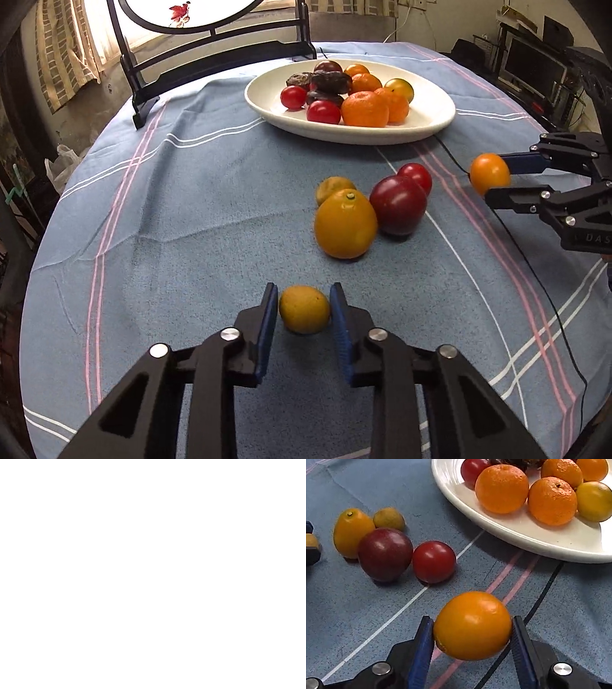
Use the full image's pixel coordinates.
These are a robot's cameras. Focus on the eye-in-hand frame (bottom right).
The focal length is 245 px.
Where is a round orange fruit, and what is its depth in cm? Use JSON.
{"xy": [473, 626], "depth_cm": 10.8}
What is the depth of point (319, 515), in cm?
21.9
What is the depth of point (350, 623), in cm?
15.1
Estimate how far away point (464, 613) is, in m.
0.110
